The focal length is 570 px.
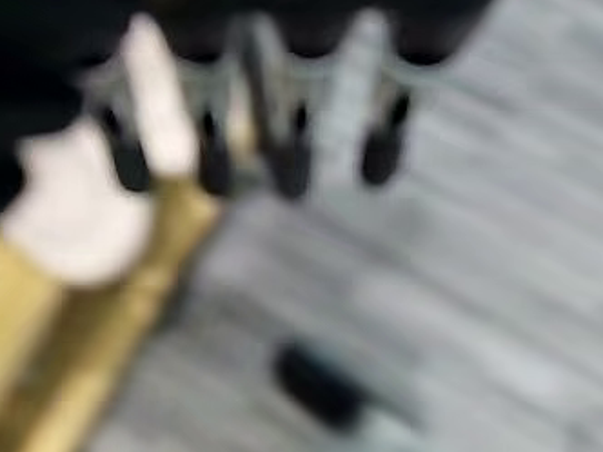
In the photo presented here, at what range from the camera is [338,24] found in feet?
0.350

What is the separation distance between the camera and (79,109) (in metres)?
0.103

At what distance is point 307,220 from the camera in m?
0.648

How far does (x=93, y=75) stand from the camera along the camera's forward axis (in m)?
0.110

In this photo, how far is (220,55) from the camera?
123 mm

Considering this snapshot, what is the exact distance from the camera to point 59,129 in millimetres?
103

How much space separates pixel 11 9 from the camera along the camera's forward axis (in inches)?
3.27

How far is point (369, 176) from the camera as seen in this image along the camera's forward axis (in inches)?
6.40

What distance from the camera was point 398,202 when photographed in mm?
642
